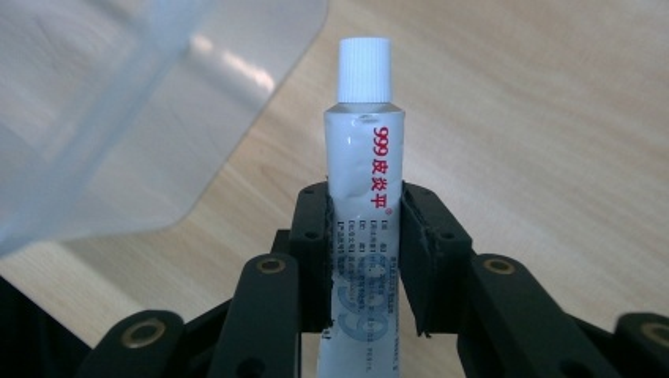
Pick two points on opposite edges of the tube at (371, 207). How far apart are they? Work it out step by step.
Physical size: about 1.8 cm
Endpoints: (332, 207), (400, 208)
Size in the image = sqrt((400 - 332)^2 + (208 - 207)^2) = 68 px
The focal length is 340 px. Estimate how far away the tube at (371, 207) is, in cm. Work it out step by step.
Depth = focal length * physical size / size in the image = 340 * 1.8 / 68 = 9.0 cm
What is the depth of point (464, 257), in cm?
7.4
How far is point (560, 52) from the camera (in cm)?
18.3
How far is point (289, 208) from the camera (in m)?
0.19
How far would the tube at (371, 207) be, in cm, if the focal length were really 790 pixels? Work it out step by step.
Depth = focal length * physical size / size in the image = 790 * 1.8 / 68 = 20.9 cm
